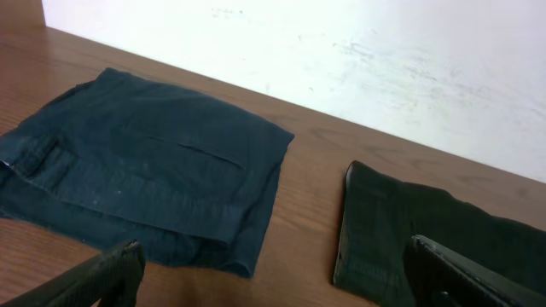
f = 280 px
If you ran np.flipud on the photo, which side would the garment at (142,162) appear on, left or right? left
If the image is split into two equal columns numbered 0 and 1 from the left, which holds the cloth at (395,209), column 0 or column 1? column 1
